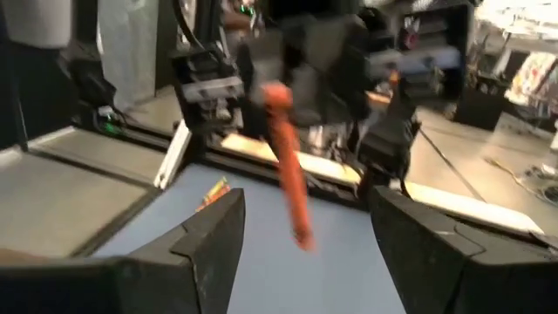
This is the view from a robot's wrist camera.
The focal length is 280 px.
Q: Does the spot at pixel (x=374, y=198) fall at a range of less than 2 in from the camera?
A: no
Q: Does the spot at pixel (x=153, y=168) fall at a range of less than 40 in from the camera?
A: yes
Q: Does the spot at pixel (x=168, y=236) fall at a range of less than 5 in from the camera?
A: yes
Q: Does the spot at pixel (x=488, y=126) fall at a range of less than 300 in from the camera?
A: yes
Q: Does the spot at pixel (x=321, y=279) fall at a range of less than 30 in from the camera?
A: yes
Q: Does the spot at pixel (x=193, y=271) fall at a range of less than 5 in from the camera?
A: yes
